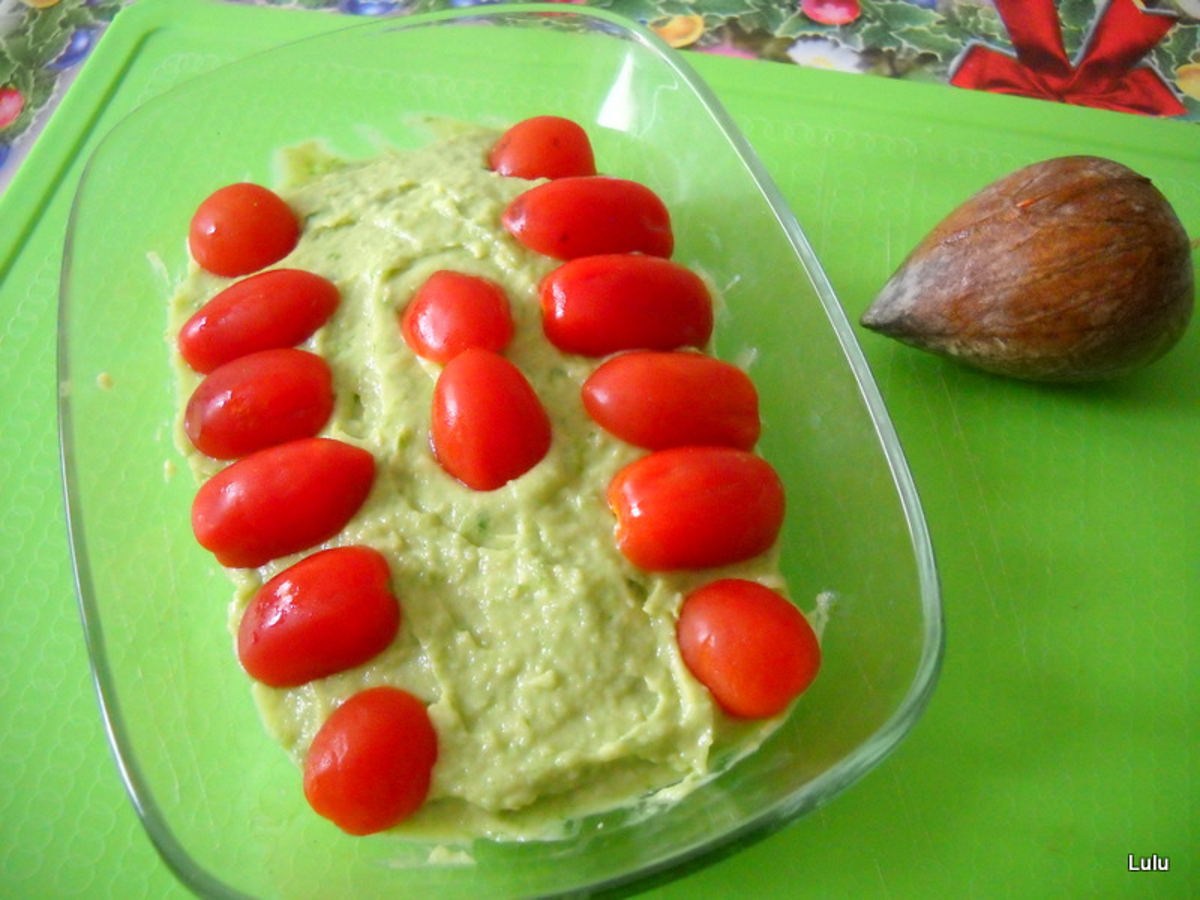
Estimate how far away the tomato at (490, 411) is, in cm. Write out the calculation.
Edges: (485, 349), (485, 491)
Real size ≈ 2.7 cm
Apparent size = 491 − 349 = 142 px
Focal length ≈ 1310 px
Distance = focal length × real size / apparent size = 1310 × 2.7 / 142 = 24.9 cm
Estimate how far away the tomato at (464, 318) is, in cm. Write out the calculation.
Edges: (401, 320), (513, 320)
Real size ≈ 2.3 cm
Apparent size = 513 − 401 = 112 px
Distance = focal length × real size / apparent size = 1310 × 2.3 / 112 = 26.9 cm
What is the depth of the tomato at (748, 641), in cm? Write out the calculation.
Edges: (679, 649), (820, 649)
Real size ≈ 2.4 cm
Apparent size = 820 − 679 = 141 px
Distance = focal length × real size / apparent size = 1310 × 2.4 / 141 = 22.3 cm
